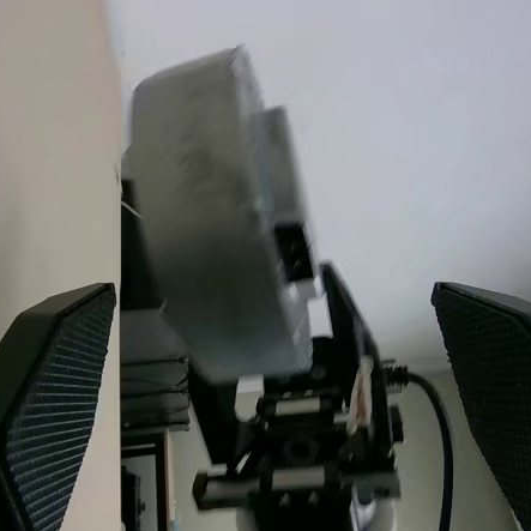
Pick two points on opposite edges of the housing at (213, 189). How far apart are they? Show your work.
Physical span: about 7.2 cm
Opposite edges: (189, 61), (248, 376)
Apparent span = sqrt((248 - 189)^2 + (376 - 61)^2) = 320 px
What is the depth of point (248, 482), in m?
0.170
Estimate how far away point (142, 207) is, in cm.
9.1
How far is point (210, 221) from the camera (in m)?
0.090
